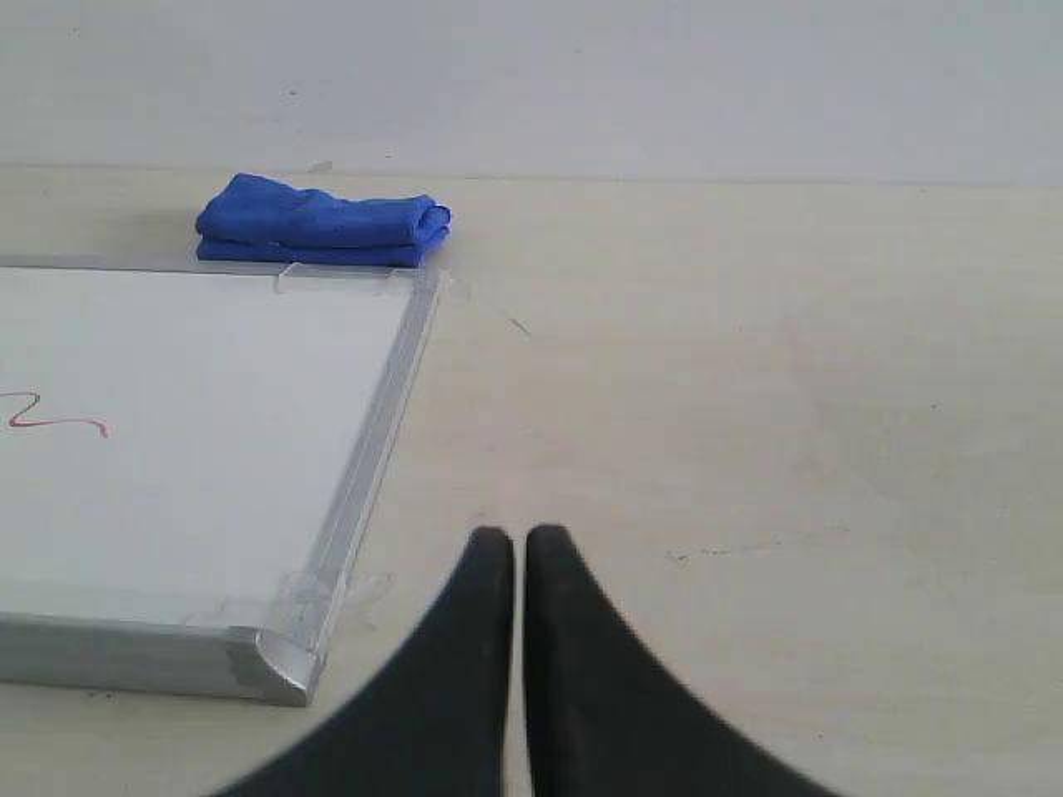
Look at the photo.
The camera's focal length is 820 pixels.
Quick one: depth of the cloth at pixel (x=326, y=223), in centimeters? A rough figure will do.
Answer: 53 centimeters.
